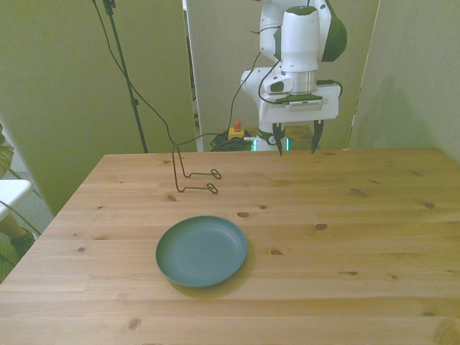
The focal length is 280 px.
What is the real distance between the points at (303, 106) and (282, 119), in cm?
6.1
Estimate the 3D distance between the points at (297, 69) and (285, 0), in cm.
30.0
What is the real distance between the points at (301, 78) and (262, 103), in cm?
10.6
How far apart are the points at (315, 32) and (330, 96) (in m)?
0.153
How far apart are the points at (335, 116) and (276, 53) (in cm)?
21.3
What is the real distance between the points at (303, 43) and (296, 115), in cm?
16.8
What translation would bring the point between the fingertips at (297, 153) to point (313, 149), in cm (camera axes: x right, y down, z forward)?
4.0, -0.9, -1.7
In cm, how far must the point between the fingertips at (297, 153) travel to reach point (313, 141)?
5.6
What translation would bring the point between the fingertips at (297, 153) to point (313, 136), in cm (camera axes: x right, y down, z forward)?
3.6, -4.2, -2.7
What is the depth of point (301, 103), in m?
0.699
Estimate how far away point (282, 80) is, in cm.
66.2
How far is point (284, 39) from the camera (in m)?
0.628
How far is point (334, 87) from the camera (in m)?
0.691
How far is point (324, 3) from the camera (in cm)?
73.8
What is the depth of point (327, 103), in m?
0.697
